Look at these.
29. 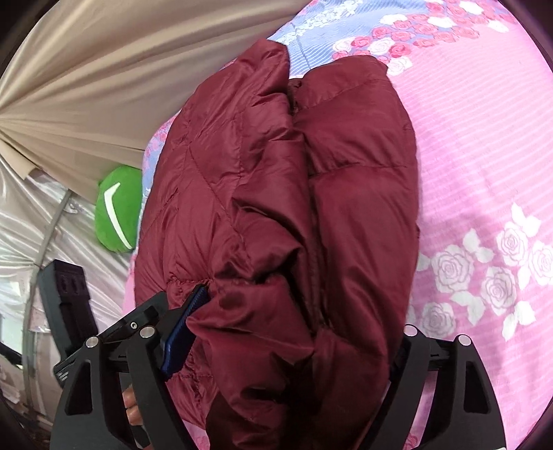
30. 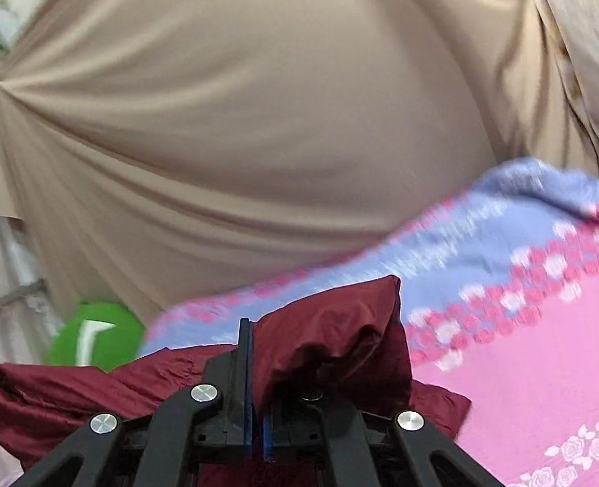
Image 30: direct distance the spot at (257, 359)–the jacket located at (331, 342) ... 2.4 centimetres
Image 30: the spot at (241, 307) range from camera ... 83.6 centimetres
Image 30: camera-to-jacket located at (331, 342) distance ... 7.8 centimetres
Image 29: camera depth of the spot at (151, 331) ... 6.9 centimetres
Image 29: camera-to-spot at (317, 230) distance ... 9.8 centimetres
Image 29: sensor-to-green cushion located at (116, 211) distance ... 68.6 centimetres
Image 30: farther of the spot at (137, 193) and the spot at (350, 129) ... The spot at (137, 193)
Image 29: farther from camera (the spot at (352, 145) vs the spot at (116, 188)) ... The spot at (116, 188)
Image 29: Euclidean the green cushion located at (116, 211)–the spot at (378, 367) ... 94.7 centimetres
